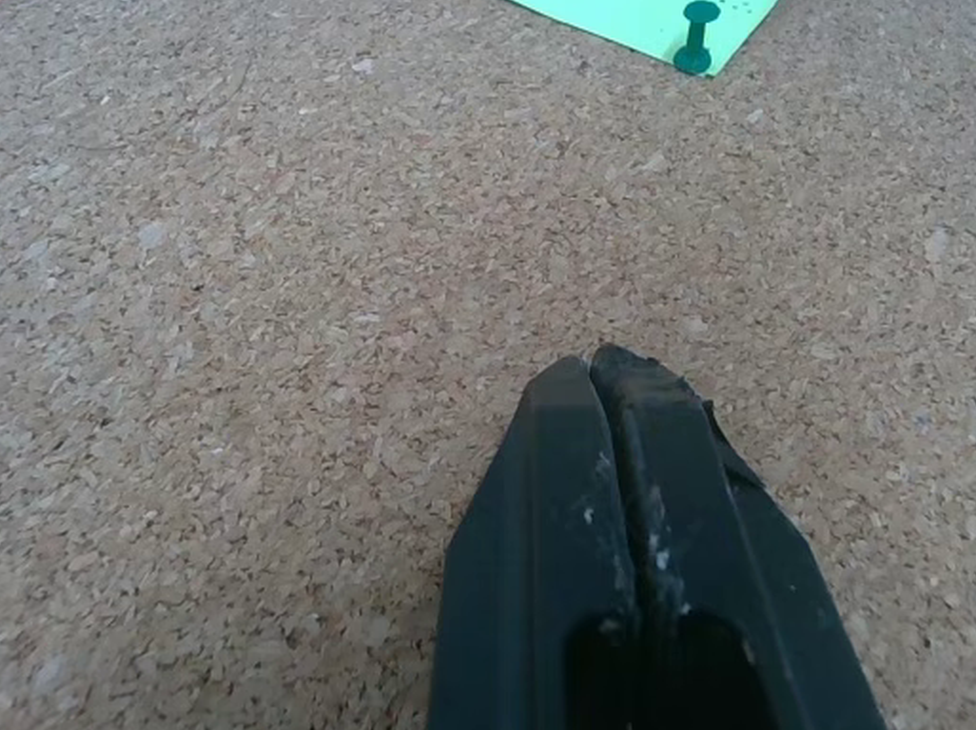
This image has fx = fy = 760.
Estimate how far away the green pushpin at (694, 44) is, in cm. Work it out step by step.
Real size ≈ 1.6 cm
Opposite edges: (689, 73), (703, 0)
Size in pixels = √((703 − 689)² + (73 − 0)²) = 74 px
Depth = focal length × real size / size in pixels = 760 × 1.6 / 74 = 16.4 cm
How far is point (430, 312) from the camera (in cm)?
11.4
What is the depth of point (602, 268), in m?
0.120
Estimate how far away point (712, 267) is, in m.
0.122
